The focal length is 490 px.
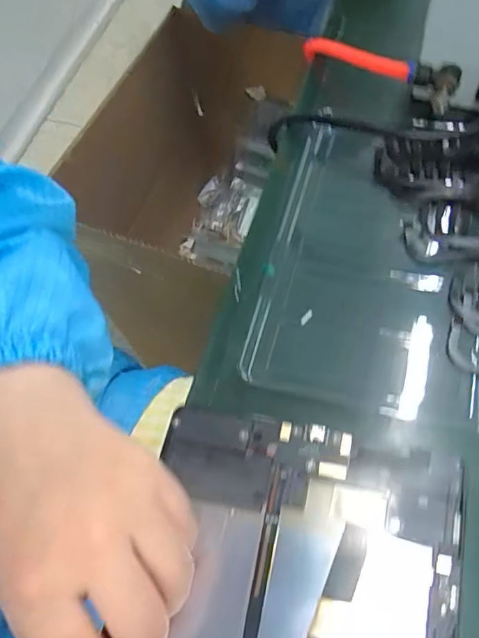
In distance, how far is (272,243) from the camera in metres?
0.321

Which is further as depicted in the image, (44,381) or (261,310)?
(261,310)

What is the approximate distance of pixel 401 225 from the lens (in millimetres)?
323

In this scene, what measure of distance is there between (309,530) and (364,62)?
0.333 metres

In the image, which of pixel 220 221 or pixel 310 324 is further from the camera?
pixel 220 221

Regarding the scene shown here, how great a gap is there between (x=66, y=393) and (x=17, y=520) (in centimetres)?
5.6

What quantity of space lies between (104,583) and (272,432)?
0.329ft

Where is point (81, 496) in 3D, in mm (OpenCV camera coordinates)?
(-58, 68, 195)

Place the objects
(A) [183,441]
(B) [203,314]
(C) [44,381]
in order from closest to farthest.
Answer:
(C) [44,381] → (A) [183,441] → (B) [203,314]

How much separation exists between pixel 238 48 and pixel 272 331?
61.4 centimetres

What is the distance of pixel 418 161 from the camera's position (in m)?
0.337

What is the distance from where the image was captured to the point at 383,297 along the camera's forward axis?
0.987 feet

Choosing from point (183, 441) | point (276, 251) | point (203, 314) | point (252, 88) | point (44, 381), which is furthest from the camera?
point (252, 88)

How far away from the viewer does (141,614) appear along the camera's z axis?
0.187 meters

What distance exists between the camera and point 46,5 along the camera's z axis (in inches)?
37.84

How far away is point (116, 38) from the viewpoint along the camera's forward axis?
1.611 m

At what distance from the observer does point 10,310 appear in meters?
0.241

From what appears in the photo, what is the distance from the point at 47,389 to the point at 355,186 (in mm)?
241

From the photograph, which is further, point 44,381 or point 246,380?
point 246,380

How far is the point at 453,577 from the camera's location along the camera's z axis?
0.208m

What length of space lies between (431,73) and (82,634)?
38.9 centimetres

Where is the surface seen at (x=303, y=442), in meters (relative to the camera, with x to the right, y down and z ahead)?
(0.034, 0.063, 0.245)

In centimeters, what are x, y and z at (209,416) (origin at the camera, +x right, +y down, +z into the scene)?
(-1.4, 5.1, 26.0)
